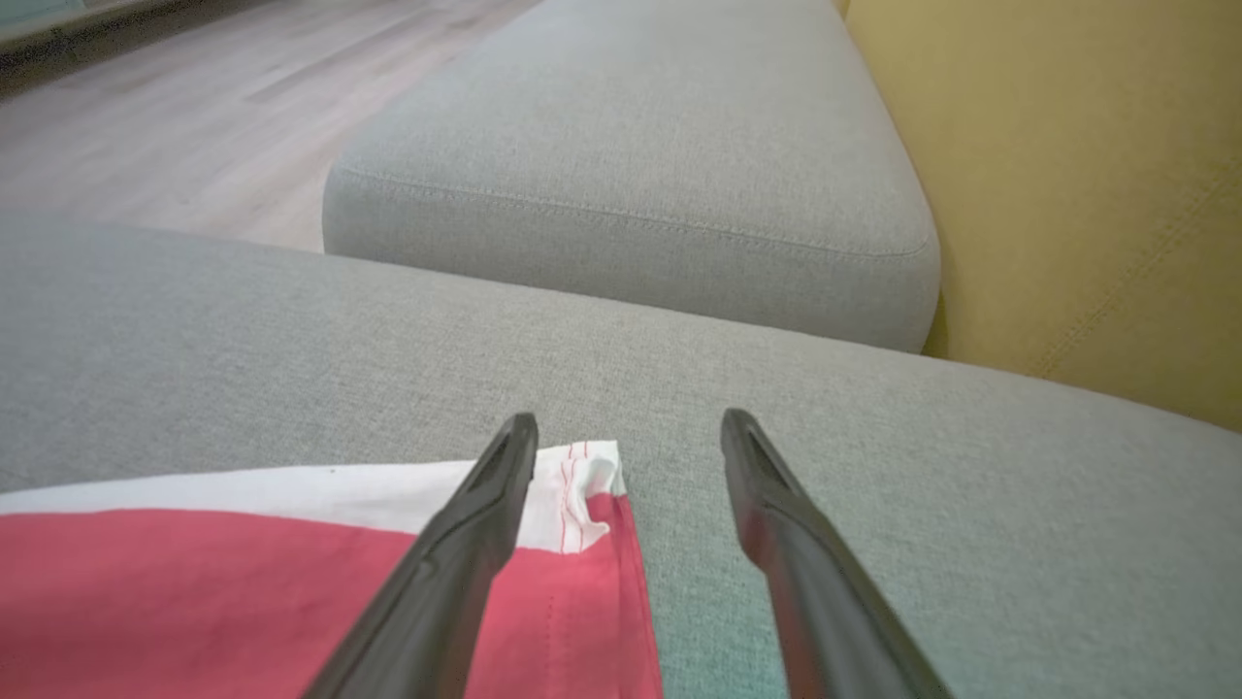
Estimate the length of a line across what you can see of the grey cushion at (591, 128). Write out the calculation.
Actual span ≈ 50.3 cm
Edge pixels: (403, 96), (918, 184)
Span in pixels = √((918 − 403)² + (184 − 96)²) = 522 px
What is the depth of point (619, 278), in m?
0.398
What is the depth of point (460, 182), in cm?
39.8
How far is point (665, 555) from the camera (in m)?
0.149
